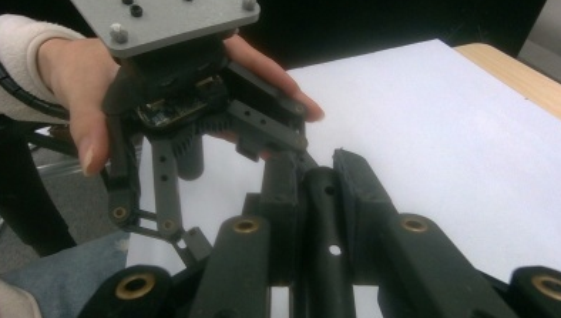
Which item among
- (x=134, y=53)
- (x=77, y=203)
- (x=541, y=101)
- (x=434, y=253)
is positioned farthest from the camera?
(x=77, y=203)

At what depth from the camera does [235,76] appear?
0.606ft

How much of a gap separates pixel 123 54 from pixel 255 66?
91mm

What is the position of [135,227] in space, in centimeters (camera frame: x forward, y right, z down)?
(15.0, -6.9, 3.3)

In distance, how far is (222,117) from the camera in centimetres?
17.8

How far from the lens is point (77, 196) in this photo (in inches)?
52.46

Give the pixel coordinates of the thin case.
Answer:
(318, 191)

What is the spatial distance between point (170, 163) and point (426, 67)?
438mm

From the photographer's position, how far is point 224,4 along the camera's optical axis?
145 mm

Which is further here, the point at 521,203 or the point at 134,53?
the point at 521,203

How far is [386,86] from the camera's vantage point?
1.450 ft

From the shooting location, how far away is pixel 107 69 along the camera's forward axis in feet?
0.59

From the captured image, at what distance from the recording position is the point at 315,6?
94.6cm

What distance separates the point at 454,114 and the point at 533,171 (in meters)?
0.11

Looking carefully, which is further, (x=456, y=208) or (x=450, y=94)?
(x=450, y=94)

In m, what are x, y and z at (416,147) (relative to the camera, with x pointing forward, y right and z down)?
(0.349, 0.155, -0.013)

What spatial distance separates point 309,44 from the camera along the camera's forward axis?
1017 mm

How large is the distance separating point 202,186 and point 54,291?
22.5cm
